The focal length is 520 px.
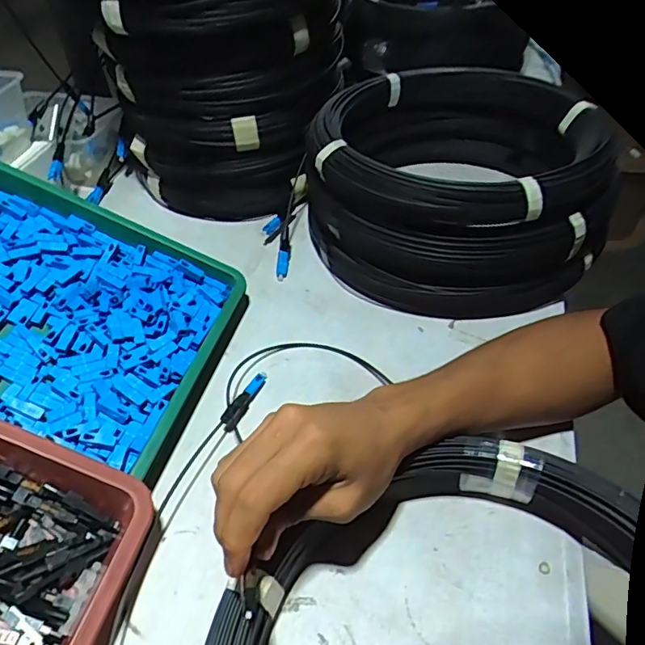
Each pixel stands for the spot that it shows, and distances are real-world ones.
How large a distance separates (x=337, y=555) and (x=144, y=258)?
318mm

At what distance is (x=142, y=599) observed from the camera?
0.336 meters

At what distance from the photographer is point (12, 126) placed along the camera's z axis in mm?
582

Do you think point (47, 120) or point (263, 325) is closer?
point (263, 325)

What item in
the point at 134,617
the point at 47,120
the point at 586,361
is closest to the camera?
the point at 134,617

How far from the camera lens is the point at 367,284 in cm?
50.5

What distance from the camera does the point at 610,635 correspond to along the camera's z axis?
463 millimetres

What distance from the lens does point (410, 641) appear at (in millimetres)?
310

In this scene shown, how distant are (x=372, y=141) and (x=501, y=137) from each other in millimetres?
157

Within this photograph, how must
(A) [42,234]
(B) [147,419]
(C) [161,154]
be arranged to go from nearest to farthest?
(B) [147,419], (A) [42,234], (C) [161,154]

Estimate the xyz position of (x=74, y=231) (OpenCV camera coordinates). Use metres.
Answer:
(-0.234, -0.086, 0.490)

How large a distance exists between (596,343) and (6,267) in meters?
0.480

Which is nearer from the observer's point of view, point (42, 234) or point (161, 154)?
point (42, 234)

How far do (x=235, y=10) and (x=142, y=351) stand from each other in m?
0.305

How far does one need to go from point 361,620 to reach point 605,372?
0.239m

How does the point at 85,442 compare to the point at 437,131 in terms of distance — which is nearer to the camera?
the point at 85,442

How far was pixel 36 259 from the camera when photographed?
1.539 ft

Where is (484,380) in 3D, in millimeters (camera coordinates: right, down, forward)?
(110, 39, 352)

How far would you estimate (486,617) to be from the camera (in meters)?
0.315

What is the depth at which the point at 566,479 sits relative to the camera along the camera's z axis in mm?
329

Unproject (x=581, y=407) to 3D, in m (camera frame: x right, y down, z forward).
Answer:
(0.192, 0.063, 0.384)

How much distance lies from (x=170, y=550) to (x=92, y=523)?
0.183 ft

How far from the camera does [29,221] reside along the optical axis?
0.488m
